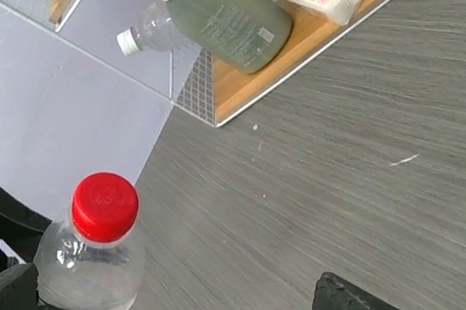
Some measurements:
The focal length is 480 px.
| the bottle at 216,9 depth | 49.7 centimeters. |
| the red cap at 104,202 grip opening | 3.1 centimeters. |
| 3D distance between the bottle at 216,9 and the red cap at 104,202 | 35.5 centimeters. |
